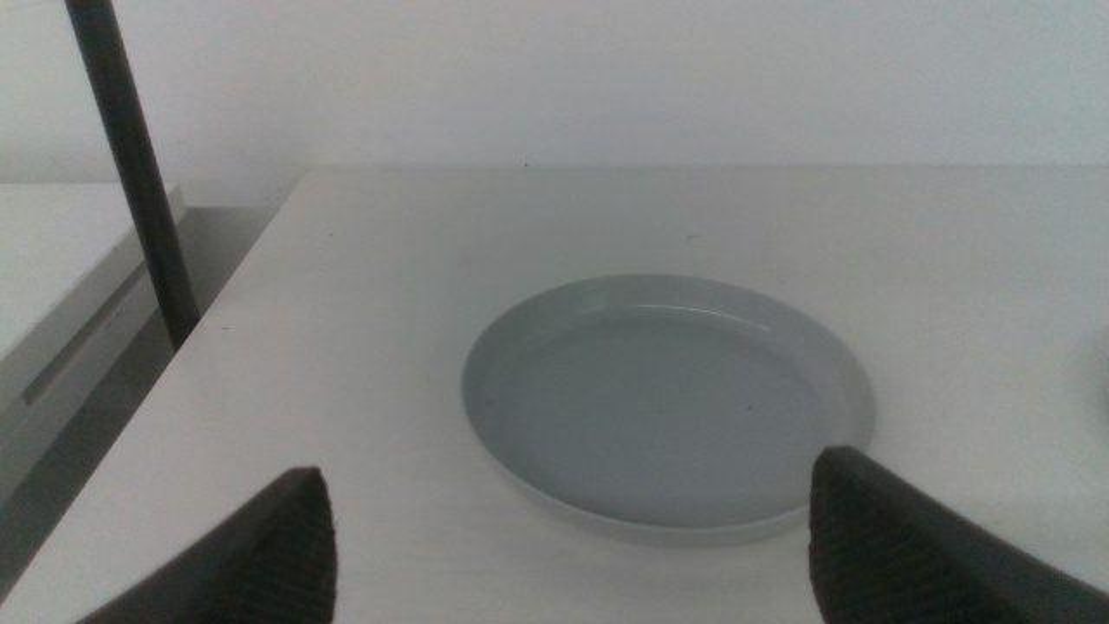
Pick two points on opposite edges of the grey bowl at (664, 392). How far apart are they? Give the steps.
True span ~ 18.5 cm
Edge pixels: (466, 409), (874, 409)
Span in the image = 874 - 466 = 408 px
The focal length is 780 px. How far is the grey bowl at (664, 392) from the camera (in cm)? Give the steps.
Distance from the camera = focal length * true span / span in the image = 780 * 18.5 / 408 = 35.4 cm
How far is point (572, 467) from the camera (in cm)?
34.1
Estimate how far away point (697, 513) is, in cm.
31.8
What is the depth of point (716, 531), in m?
0.296
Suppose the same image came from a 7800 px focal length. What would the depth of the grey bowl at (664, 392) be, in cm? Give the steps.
Distance from the camera = focal length * true span / span in the image = 7800 * 18.5 / 408 = 353.7 cm
